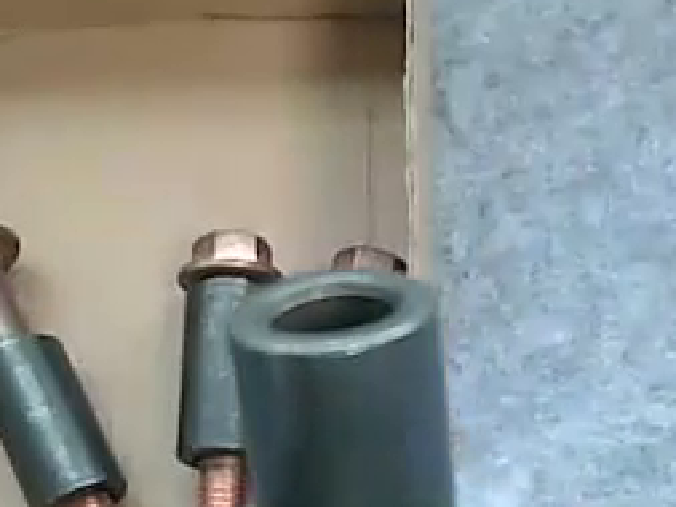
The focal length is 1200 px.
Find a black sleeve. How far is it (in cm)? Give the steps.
Position in the image: (340, 454)
Endpoints: (250, 490), (449, 469)
Size in the image = √((449 − 250)² + (490 − 469)²) = 200 px
True size ≈ 1.8 cm
Depth = focal length × true size ÷ size in the image = 1200 × 1.8 ÷ 200 = 10.8 cm
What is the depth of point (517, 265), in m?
0.242
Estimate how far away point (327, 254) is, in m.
0.245
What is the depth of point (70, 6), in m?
0.261
